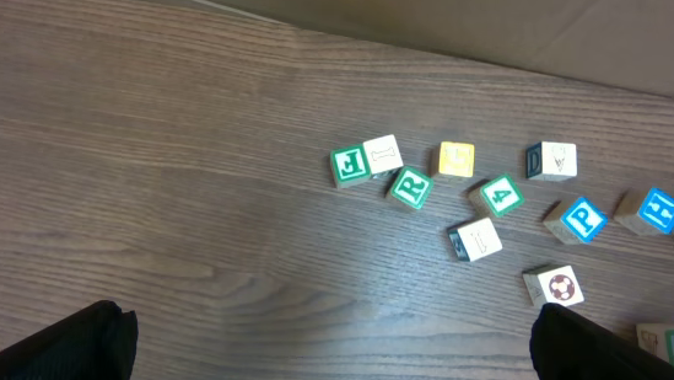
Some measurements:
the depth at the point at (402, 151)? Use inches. 15.4 inches
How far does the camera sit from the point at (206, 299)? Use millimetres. 361 millimetres
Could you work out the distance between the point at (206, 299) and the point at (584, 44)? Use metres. 0.408 metres
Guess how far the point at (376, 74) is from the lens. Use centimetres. 40.5 centimetres
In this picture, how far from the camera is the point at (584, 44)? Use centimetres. 35.8 centimetres
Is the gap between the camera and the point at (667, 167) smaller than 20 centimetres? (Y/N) N
